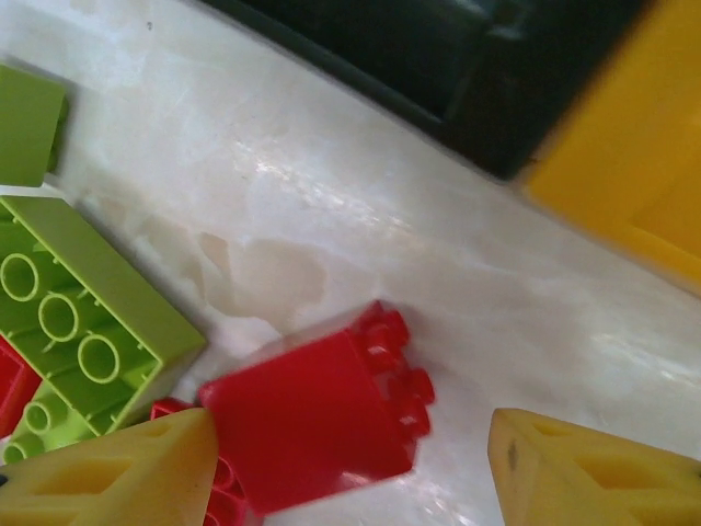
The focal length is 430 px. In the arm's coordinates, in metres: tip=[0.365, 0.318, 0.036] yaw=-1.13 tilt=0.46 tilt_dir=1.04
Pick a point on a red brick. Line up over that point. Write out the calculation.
Red brick: pixel (312, 414)
Spot straight below the gripper: (353, 430)
Gap right in the picture: about -0.008 m
Gap up in the picture: about 0.004 m
Picture right, in the arm's axes = (cos(yaw), sin(yaw)) = (cos(-1.13), sin(-1.13)) = (0.427, -0.904)
Picture up, in the arm's axes = (-sin(yaw), cos(yaw)) = (0.904, 0.427)
Move = gap right * picture right + gap up * picture up = -0.008 * (0.427, -0.904) + 0.004 * (0.904, 0.427) = (0.000, 0.009) m
Goal = tip + move = (0.365, 0.318) + (0.000, 0.009) = (0.365, 0.327) m
Distance to move = sqrt(0.000^2 + 0.009^2) = 0.009 m
Lined up to begin with (within 0.02 m)? 0.009 < 0.02, so yes
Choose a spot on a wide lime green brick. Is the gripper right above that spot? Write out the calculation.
Wide lime green brick: pixel (82, 318)
Spot straight below the gripper: (353, 430)
Gap right in the picture: about -0.075 m
Gap up in the picture: about 0.020 m
Picture right, in the arm's axes = (cos(yaw), sin(yaw)) = (cos(-1.13), sin(-1.13)) = (0.427, -0.904)
Picture up, in the arm's axes = (-sin(yaw), cos(yaw)) = (0.904, 0.427)
Move = gap right * picture right + gap up * picture up = -0.075 * (0.427, -0.904) + 0.020 * (0.904, 0.427) = (-0.014, 0.076) m
Goal = tip + move = (0.365, 0.318) + (-0.014, 0.076) = (0.351, 0.394) m
Distance to move = sqrt((-0.014)^2 + 0.076^2) = 0.077 m
Lined up (within 0.02 m)? 0.077 >= 0.02, so no
